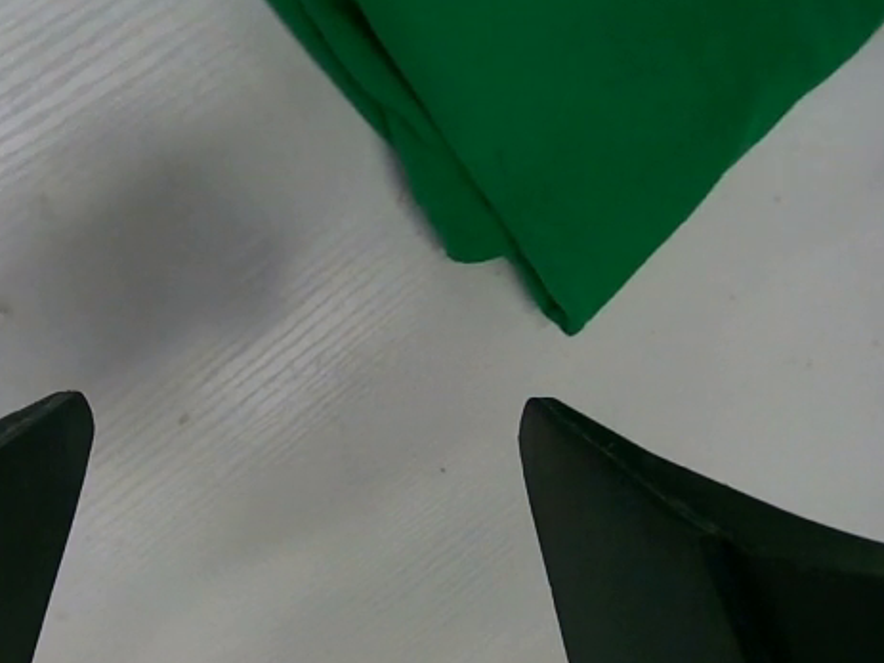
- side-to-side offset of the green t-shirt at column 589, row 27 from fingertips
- right 80 mm
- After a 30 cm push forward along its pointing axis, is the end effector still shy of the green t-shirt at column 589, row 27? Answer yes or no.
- no
